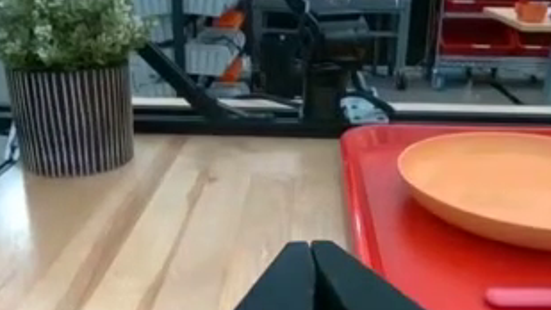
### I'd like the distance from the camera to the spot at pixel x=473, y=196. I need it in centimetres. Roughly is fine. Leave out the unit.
56

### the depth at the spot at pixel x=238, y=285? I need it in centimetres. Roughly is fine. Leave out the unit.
43

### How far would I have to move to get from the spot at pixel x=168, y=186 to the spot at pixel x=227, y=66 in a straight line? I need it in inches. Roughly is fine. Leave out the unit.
94

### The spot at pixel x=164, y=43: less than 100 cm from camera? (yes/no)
no

